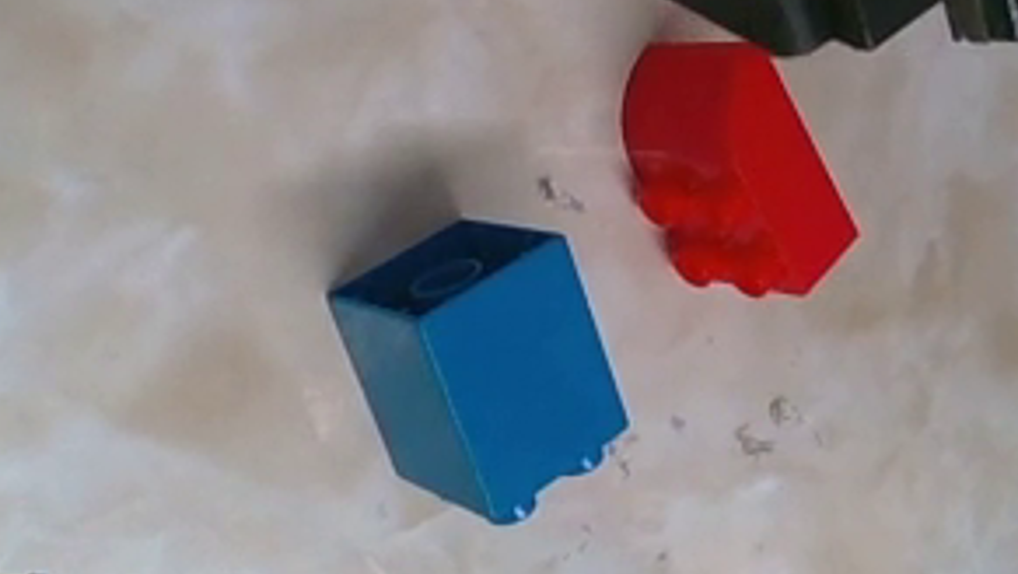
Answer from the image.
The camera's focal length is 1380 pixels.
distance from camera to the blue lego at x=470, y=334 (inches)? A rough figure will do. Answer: 9in.
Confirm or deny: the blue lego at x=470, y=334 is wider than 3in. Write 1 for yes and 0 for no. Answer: 0
